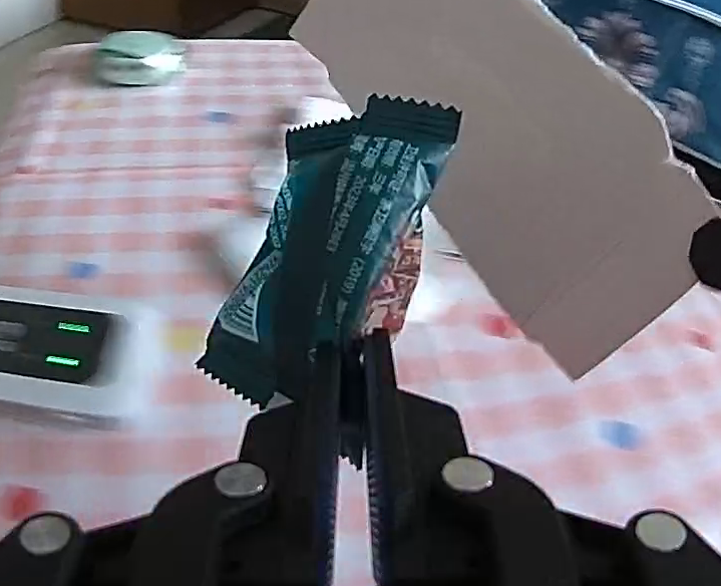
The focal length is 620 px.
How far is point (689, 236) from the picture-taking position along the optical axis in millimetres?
142

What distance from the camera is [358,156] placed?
128 mm

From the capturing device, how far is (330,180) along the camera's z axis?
0.128m

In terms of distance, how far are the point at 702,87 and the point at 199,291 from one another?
0.586 metres

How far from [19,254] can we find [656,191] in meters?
0.276

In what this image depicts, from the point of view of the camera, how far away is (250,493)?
3.01 inches

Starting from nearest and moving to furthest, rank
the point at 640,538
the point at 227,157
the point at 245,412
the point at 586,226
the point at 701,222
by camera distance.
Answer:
the point at 640,538
the point at 701,222
the point at 586,226
the point at 245,412
the point at 227,157

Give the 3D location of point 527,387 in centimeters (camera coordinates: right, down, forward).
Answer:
(7.2, 4.2, 25.9)

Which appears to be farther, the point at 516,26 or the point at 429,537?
the point at 516,26

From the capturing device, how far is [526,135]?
6.60 inches

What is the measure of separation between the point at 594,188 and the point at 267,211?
0.655 ft

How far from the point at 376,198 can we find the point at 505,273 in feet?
0.224

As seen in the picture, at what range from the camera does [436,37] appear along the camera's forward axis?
0.178m

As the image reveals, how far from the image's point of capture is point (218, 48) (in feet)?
1.536

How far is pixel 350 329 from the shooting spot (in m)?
0.116

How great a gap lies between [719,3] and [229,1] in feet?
4.364

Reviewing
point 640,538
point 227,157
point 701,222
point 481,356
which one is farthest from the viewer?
point 227,157

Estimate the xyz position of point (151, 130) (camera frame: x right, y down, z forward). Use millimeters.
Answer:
(-132, -100, 365)

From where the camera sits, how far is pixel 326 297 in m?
0.121

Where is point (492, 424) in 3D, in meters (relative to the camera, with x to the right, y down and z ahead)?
(0.053, 0.054, 0.242)

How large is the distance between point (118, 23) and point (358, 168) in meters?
1.586

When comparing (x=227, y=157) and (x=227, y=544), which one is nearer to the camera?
(x=227, y=544)

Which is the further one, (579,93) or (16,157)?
(16,157)
